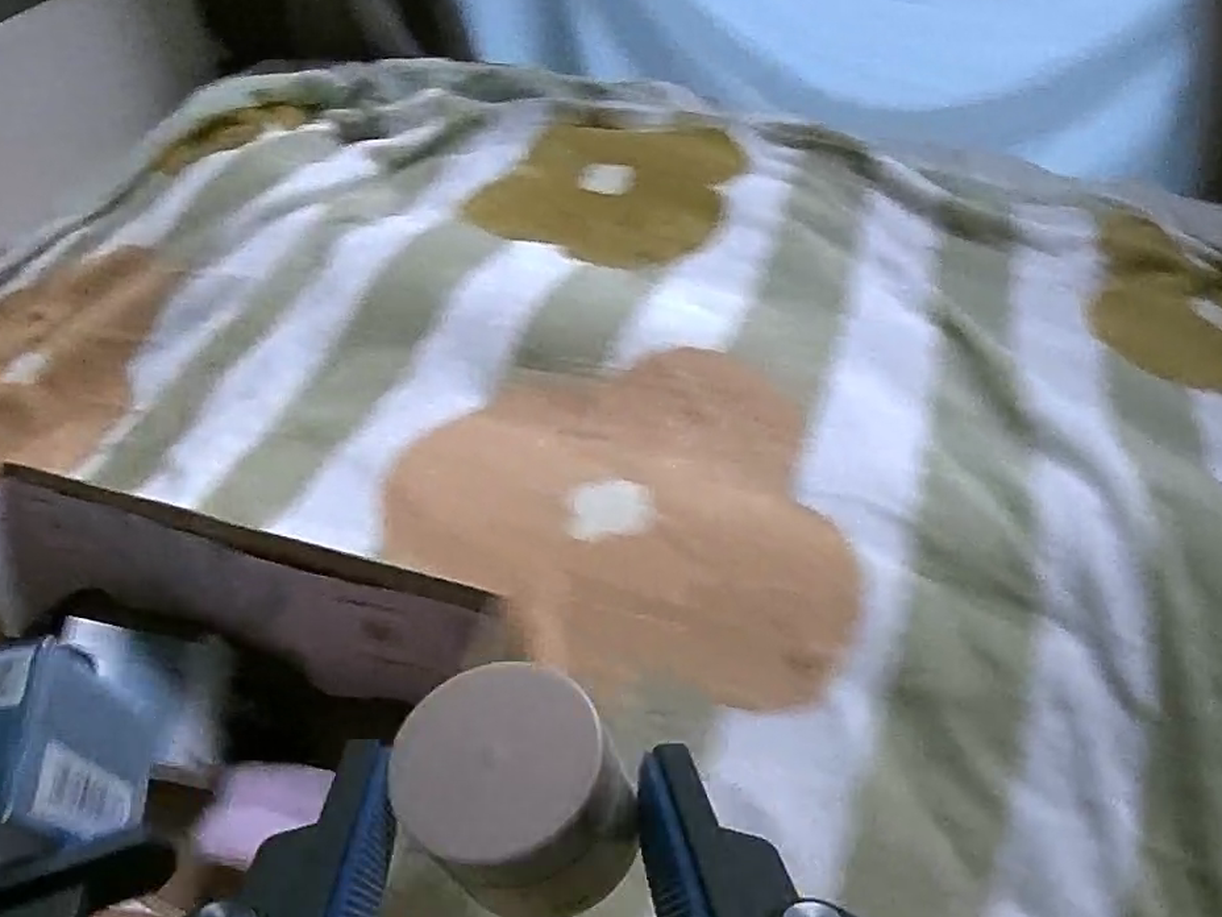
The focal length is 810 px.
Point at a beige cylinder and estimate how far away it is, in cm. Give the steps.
Position in the image: (506, 779)
Edges: (447, 871), (595, 709)
Apparent span = √((595 − 447)² + (871 − 709)²) = 219 px
Real span ≈ 2.9 cm
Depth = focal length × real span / apparent span = 810 × 2.9 / 219 = 10.7 cm
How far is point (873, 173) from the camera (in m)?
0.620
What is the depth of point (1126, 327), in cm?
44.1
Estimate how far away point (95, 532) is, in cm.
36.8
